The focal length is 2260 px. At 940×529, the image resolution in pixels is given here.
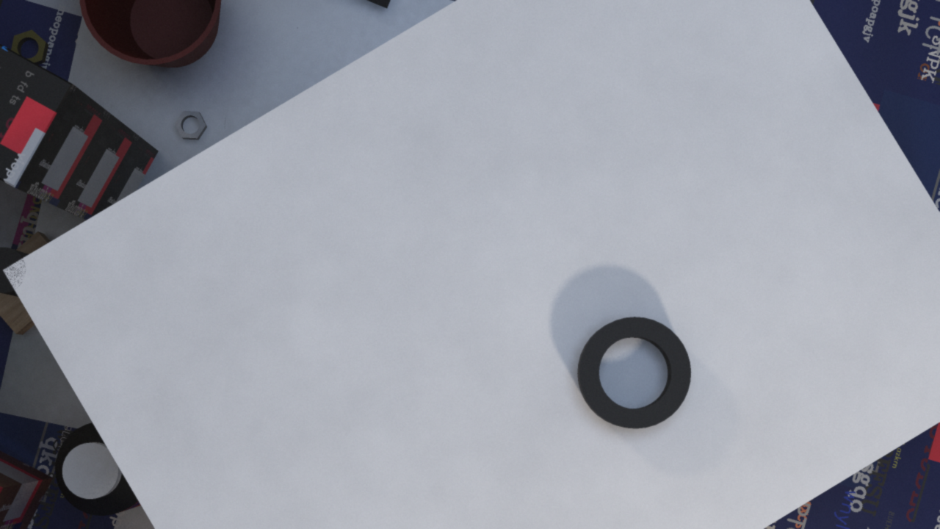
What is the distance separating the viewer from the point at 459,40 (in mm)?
1026

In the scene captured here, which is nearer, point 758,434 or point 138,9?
point 758,434

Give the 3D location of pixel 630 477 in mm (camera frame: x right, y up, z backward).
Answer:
(72, -96, -1014)

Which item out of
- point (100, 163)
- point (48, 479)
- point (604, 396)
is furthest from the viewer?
point (48, 479)

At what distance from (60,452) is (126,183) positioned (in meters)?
0.17

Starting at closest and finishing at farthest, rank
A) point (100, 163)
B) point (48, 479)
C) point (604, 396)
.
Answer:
1. point (604, 396)
2. point (100, 163)
3. point (48, 479)

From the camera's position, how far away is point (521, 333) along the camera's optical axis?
1.02 m

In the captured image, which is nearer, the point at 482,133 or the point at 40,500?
the point at 482,133

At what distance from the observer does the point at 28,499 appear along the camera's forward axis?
1.29 metres

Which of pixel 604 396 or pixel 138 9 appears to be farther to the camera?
pixel 138 9

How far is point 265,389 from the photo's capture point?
3.336 ft

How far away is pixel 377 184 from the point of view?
3.354 feet

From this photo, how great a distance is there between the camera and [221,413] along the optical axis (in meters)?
1.02

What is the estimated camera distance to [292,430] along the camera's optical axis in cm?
101.6

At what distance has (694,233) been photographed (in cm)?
102.1

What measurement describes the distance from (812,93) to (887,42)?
0.34m

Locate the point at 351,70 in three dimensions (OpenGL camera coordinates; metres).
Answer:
(-0.054, 0.088, -1.025)

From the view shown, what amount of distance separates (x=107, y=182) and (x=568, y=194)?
1.107 ft

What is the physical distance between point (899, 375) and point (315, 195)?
0.28m

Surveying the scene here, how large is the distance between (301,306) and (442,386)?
73 millimetres

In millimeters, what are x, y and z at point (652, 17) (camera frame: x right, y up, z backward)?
(83, 112, -1027)

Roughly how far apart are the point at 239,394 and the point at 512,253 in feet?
0.46

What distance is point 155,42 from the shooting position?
1.35 meters
